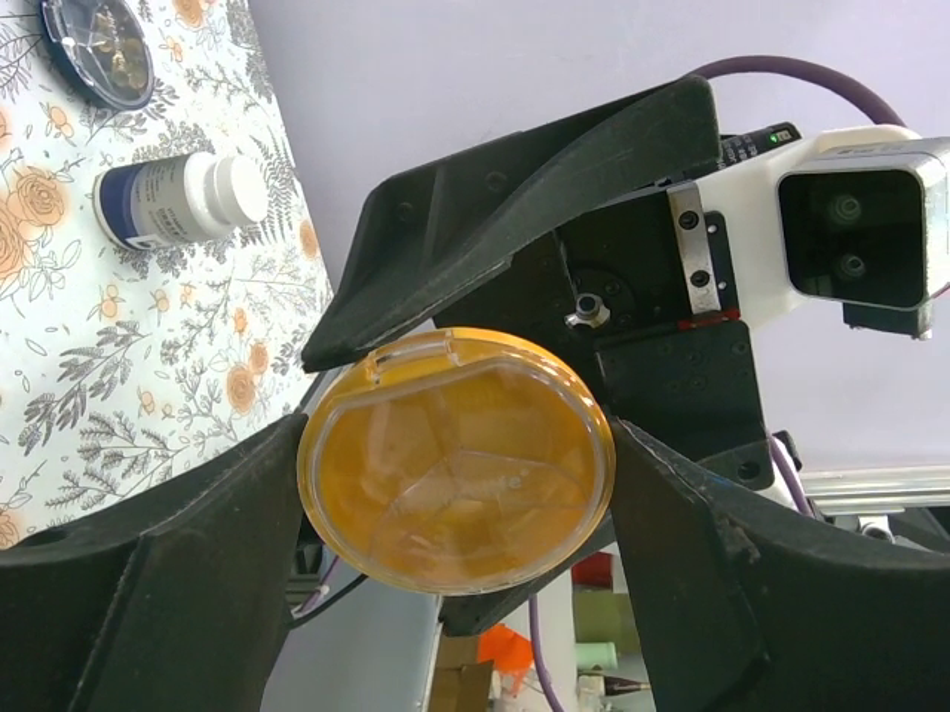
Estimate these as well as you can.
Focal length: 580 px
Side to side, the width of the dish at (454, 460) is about 7 cm.
